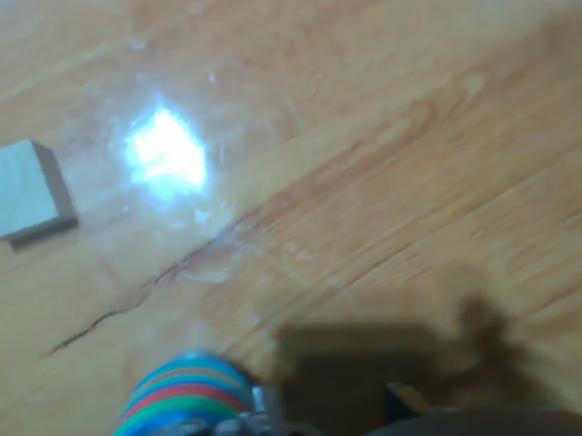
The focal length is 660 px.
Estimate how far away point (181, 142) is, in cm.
43.8
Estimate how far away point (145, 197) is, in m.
0.439
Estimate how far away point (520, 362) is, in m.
0.444
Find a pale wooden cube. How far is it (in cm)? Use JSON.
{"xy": [12, 184], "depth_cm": 38.5}
